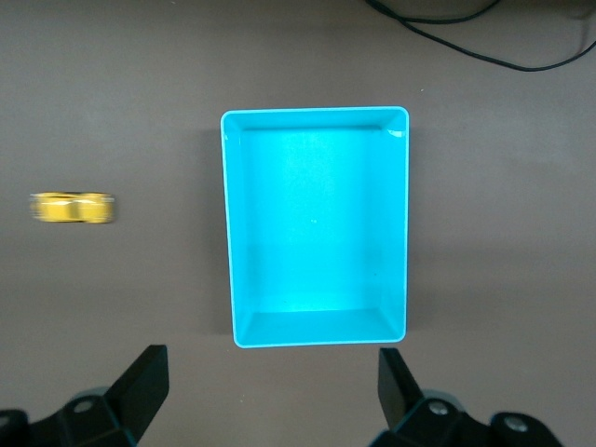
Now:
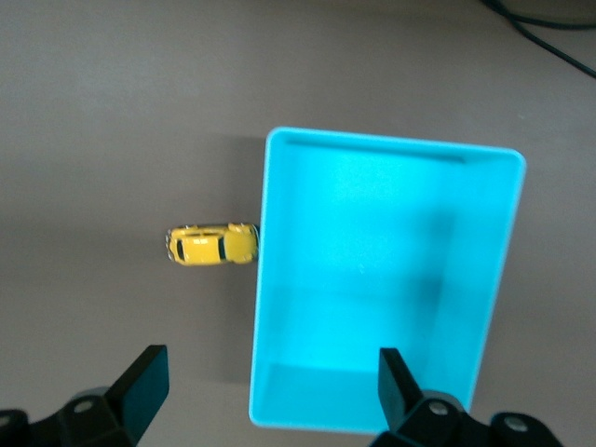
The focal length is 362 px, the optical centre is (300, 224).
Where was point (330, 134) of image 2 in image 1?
[264, 111]
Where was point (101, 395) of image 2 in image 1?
on the gripper
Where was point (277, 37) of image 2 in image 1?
[228, 52]
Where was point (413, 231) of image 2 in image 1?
[351, 188]
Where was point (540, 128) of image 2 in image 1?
[437, 98]
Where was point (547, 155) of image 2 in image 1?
[446, 118]
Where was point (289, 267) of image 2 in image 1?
[257, 228]
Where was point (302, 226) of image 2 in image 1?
[263, 193]
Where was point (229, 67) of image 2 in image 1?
[195, 77]
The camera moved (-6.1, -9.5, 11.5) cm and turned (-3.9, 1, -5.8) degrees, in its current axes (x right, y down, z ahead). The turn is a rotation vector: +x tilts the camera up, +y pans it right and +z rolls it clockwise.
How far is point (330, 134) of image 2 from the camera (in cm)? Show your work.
Same point in image 1: (264, 111)
Lens distortion: small
Corrected for the turn = (264, 111) rotated by (3.9, -1, 5.8) degrees = (270, 80)
Parallax in x = 270 - 330 = -60 px
Pixels from centre = 270 - 300 = -30 px
Depth = (focal length × move right - pixels from centre × move ahead) / parallax = (362 × (-6.1) - (-30) × 11.5) / (-60) = (-2208.2 - (-345)) / (-60) = -1863.2 / (-60) = 31.1 cm
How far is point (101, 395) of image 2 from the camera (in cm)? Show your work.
Same point in image 1: it moves with the camera, so can't triangulate
Depth by eye ≈ 11.3 cm
